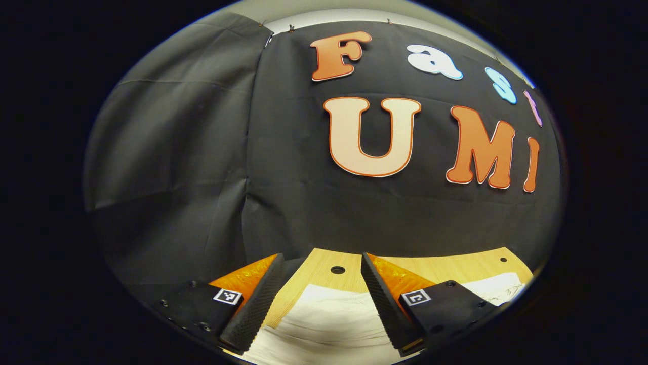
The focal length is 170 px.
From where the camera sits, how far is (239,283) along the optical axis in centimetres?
8.3

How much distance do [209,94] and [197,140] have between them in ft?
0.67

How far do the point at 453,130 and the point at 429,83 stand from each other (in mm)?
217

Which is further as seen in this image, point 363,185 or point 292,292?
point 363,185

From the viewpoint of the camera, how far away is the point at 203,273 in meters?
0.43

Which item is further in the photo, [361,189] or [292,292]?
[361,189]

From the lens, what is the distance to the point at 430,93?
0.40 m

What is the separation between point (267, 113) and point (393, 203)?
0.63 m

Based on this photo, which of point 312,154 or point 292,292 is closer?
point 292,292

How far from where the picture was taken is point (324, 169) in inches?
23.66

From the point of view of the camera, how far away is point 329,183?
605 mm

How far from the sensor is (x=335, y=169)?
58.9 centimetres

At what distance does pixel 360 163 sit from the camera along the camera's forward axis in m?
0.55

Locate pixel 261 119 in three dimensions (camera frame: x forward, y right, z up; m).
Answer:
(0.573, -0.256, 0.308)

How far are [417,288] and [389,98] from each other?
0.60 meters

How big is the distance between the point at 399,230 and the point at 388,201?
152 millimetres

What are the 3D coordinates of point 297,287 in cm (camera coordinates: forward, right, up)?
(42.7, -8.8, -37.5)

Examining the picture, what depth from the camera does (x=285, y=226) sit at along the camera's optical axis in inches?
26.22

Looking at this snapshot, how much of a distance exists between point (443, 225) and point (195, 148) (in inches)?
37.70

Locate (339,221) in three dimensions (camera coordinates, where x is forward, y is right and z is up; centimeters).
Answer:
(62.8, 6.0, -15.8)

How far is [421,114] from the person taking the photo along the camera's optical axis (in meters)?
0.44
